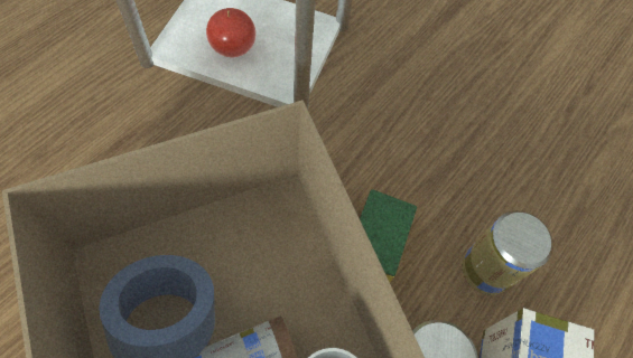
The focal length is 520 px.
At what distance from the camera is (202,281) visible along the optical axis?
55.8 cm

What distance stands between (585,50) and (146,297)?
76.4cm

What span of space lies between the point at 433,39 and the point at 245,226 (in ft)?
1.420

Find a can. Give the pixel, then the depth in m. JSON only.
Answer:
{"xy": [508, 253], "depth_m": 0.540}

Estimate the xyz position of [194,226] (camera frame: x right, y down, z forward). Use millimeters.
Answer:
(-154, 59, 662)

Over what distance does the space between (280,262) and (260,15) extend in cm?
39.8

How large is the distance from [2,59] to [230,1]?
342mm

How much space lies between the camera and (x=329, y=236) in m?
0.634

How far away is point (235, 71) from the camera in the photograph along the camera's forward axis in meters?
0.755

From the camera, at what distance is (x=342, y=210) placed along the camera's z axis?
0.533 meters

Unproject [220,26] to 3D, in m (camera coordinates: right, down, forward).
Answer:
(-0.134, -0.213, 0.712)

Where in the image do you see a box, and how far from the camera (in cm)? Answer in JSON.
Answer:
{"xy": [537, 356], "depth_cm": 49.6}

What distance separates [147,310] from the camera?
614mm

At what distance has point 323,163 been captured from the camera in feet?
1.785

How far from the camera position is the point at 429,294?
0.641 metres

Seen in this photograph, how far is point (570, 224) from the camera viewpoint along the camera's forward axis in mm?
693
